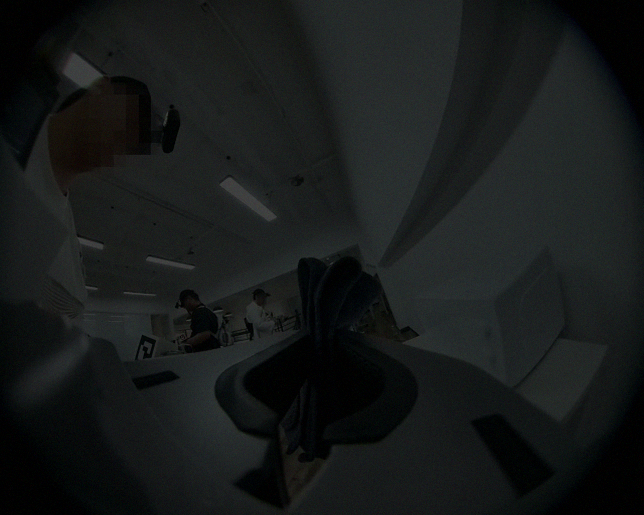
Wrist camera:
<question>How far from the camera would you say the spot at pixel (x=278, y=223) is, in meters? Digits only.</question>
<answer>3.91</answer>
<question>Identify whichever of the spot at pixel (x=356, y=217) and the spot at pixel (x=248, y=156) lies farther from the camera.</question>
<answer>spot at pixel (x=356, y=217)</answer>
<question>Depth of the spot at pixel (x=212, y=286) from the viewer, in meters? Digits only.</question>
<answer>4.47</answer>
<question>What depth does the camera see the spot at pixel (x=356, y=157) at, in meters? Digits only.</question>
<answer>1.34</answer>
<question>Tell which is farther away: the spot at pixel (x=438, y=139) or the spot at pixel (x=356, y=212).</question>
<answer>spot at pixel (x=356, y=212)</answer>
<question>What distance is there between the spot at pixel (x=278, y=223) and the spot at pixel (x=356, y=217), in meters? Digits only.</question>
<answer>2.04</answer>
